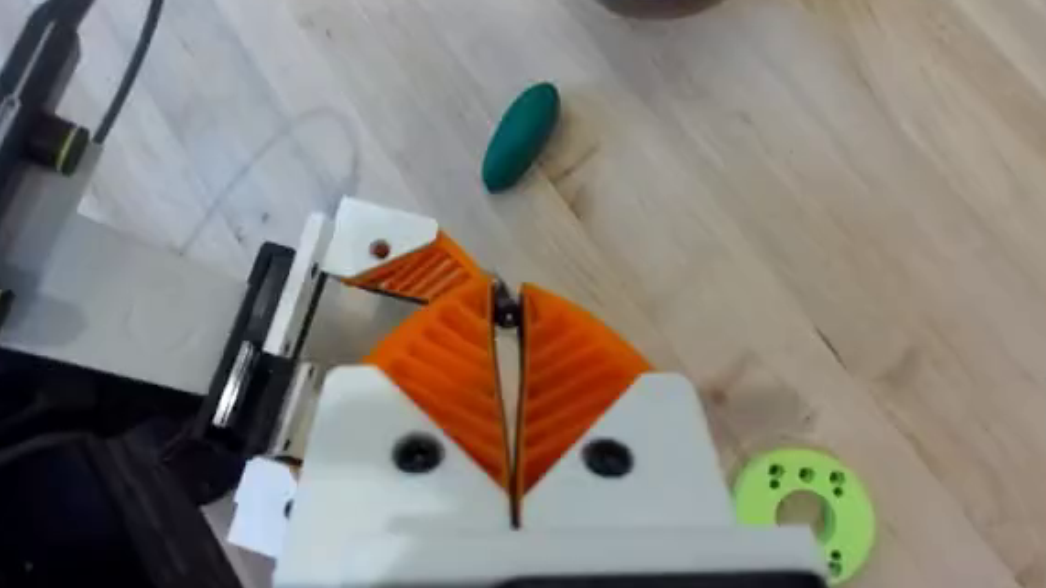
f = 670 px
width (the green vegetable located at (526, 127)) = 3.5 cm.
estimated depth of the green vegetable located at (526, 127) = 49.3 cm.
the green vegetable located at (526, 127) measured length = 9.0 cm.
